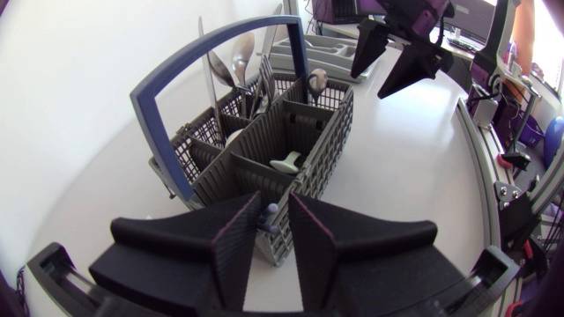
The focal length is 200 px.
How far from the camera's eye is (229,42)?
86.5 centimetres

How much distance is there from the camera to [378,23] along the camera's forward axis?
0.217 m

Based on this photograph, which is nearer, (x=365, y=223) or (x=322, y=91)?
(x=365, y=223)

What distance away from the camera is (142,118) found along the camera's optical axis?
0.096m

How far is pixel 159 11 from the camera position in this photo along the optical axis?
0.500 m

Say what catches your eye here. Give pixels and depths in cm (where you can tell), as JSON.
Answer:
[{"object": "grey organizer", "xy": [335, 40], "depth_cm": 67.1}, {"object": "thin blue utensil", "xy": [271, 208]}]

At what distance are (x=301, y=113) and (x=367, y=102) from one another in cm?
25.5

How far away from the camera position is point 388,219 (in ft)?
0.704

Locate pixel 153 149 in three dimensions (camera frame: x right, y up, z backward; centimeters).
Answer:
(-7.7, -0.4, -11.2)

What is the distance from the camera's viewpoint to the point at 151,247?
3.7cm

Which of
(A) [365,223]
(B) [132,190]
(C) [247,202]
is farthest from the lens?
(B) [132,190]

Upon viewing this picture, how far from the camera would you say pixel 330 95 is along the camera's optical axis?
273 millimetres

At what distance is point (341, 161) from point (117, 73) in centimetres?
65.2

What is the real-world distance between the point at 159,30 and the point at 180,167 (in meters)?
0.665

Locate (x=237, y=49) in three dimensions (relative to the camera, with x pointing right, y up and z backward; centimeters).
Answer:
(-5.0, 12.9, -25.1)

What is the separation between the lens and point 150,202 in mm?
287

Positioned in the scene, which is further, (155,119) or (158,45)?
(158,45)

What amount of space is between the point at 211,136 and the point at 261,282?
7.26 inches
